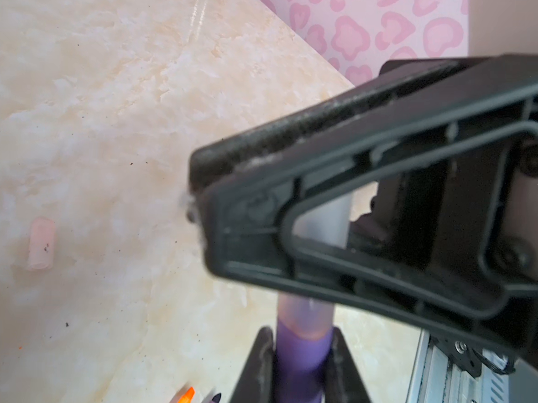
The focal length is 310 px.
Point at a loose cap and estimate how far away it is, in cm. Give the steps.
Location: (41, 244)
Edge pixels: (39, 269), (44, 218)
Span in the image = √((44 - 39)² + (269 - 218)²) = 51 px
Physical span ≈ 4.0 cm
Depth = focal length · physical span / span in the image = 310 · 4.0 / 51 = 24.3 cm
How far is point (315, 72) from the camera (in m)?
0.61
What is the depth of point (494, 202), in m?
0.07
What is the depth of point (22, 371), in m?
0.20
